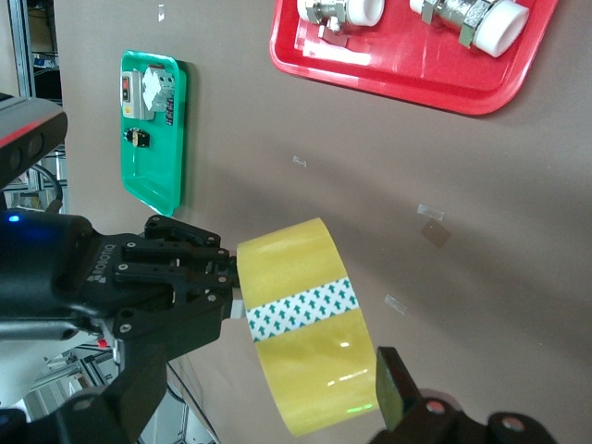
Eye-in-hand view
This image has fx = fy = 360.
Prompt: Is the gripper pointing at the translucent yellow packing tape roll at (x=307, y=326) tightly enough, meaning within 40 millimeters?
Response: Yes

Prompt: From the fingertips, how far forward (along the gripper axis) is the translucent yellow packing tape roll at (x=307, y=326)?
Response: Roughly 42 millimeters

